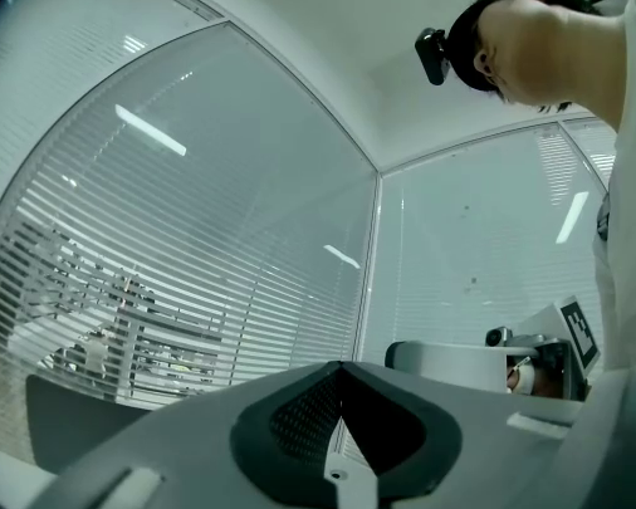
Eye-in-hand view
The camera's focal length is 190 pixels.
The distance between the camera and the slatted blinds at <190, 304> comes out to 41.5 cm.
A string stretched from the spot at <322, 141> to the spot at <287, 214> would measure 46.7 cm.
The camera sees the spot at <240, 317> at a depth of 49.7 cm.
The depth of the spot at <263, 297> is 55.4 cm.
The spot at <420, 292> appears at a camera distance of 71.3 cm.
